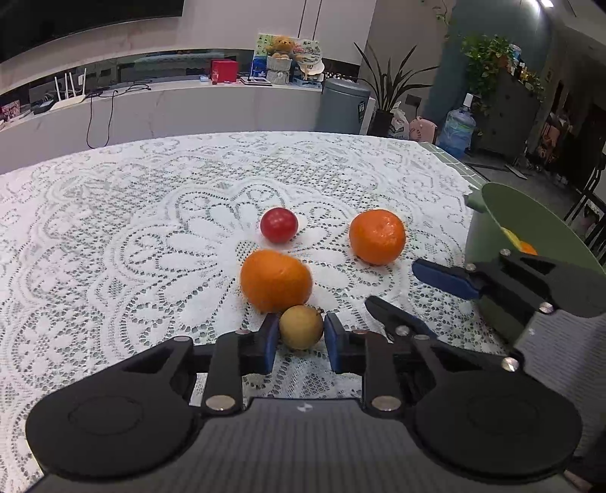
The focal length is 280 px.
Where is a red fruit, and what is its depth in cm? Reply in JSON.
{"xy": [278, 223], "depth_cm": 22.3}
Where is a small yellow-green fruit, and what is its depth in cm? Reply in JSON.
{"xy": [302, 327], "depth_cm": 14.3}
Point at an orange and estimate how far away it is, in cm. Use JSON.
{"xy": [274, 281], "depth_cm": 16.1}
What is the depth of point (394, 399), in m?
0.062
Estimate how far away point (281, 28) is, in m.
1.275
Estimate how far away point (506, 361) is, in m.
0.094
